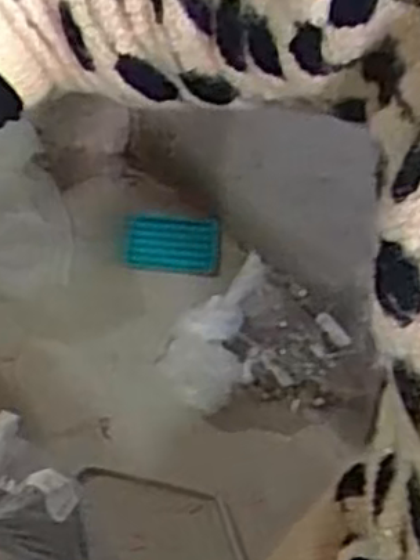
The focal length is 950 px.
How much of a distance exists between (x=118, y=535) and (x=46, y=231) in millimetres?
426

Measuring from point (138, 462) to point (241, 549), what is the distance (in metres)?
0.17

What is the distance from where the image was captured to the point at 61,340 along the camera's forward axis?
4.375 ft

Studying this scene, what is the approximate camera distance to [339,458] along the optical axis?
123.9 cm

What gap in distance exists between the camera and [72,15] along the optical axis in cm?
37.0

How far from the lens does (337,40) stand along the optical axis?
285mm

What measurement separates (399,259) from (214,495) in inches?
38.49

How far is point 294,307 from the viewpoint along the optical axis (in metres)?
1.36

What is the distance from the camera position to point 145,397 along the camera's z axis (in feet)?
4.22

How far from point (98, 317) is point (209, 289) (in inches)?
6.59

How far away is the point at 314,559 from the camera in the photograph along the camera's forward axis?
497 millimetres

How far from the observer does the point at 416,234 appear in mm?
267

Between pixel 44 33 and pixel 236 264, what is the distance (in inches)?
39.65

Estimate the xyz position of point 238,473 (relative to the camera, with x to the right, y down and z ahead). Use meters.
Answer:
(0.036, 0.250, 1.232)

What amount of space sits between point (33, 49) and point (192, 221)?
1.07 meters

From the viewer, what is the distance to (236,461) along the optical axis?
124.6cm

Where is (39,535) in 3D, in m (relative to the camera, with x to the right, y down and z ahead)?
(-0.151, 0.228, 0.829)

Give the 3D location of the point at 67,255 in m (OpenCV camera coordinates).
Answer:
(-0.200, -0.035, 1.326)
